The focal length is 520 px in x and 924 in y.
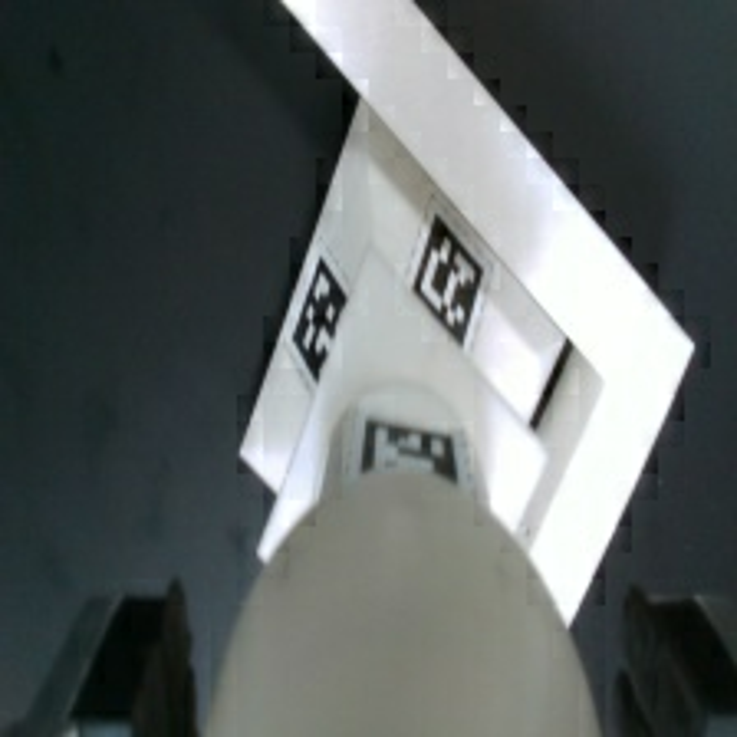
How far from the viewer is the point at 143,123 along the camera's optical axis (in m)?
0.187

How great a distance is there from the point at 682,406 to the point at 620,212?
49 mm

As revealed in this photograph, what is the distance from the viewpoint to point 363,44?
151mm

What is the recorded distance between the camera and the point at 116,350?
0.199m

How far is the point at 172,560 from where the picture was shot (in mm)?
210

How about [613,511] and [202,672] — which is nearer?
[613,511]

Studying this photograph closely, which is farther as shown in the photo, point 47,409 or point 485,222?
point 47,409

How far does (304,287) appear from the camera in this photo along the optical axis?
18.3 cm

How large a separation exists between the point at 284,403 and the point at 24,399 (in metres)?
0.105

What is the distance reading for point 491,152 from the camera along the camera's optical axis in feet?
0.505

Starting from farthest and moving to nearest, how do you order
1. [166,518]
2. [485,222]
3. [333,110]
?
[166,518]
[333,110]
[485,222]

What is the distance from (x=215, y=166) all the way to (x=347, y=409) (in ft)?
0.288

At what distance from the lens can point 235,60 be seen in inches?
7.20

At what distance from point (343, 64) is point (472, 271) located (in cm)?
5.8

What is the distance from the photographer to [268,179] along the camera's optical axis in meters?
0.188

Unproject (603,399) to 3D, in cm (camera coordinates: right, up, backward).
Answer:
(7.4, -0.7, -16.7)

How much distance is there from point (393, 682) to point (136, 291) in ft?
0.523

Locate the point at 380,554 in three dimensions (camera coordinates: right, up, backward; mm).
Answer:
(1, -17, -83)

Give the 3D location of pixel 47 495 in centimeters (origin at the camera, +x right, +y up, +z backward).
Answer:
(-13.0, -3.0, -20.8)

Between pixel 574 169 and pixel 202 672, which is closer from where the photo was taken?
pixel 574 169

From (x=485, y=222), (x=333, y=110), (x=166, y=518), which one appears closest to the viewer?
(x=485, y=222)

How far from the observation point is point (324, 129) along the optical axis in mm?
185

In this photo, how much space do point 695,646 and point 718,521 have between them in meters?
0.153
